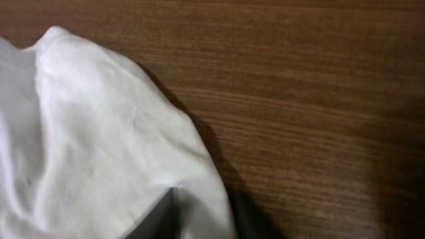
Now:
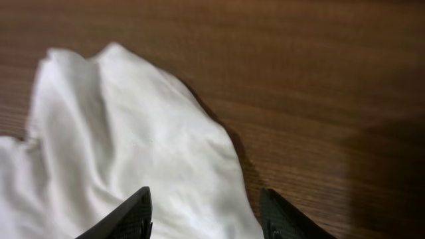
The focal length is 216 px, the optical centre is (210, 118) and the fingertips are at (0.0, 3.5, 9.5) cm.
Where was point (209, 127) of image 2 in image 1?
[169, 116]
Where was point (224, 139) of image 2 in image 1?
[189, 132]
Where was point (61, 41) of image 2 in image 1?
out of view
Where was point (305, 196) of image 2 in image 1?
[313, 212]
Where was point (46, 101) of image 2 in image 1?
out of view
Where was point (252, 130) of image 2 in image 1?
[233, 123]
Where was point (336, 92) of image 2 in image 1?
[340, 68]
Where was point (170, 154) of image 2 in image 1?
[117, 159]
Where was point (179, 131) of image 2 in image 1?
[127, 123]
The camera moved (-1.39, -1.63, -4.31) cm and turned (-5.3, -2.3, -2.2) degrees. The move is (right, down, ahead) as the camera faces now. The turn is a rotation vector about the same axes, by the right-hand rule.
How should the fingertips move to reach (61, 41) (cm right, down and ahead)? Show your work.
Match in image 1: out of view, so can't triangulate
Depth: about 20.4 cm
Right of the camera: about -14.3 cm
Down from the camera: about -7.4 cm
Offset = (right, down, depth) - fingertips = (-14.3, -7.4, 20.4) - (0.0, 3.5, 9.5) = (-14.3, -10.9, 10.9) cm
Would the fingertips close on that exact spot? no
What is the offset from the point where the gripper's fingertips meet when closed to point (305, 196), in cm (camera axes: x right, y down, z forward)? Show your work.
Match in image 1: (313, 212)
Lens distortion: small
Without the rotation = (313, 212) rotated by (5.3, 2.3, 2.2) degrees = (317, 195)
Shift in x = 317 - 305 = 12 px
Pixels from centre = 317 - 210 = 107 px
Depth = (focal length * move right - pixels from centre * move ahead) / shift = (216 * (-1.39) - 107 * (-4.31)) / 12 = (-300.24 - (-461.17)) / 12 = 160.93 / 12 = 13.4 cm
Right of the camera = (x - centre x) * depth / focal length = (305 - 210) * 13.4 / 216 = 5.9 cm
Down from the camera = (y - centre y) * depth / focal length = (196 - 118) * 13.4 / 216 = 4.8 cm
Offset = (right, down, depth) - fingertips = (5.9, 4.8, 13.4) - (0.0, 3.5, 9.5) = (5.9, 1.3, 3.9) cm
Would the fingertips close on that exact spot? no
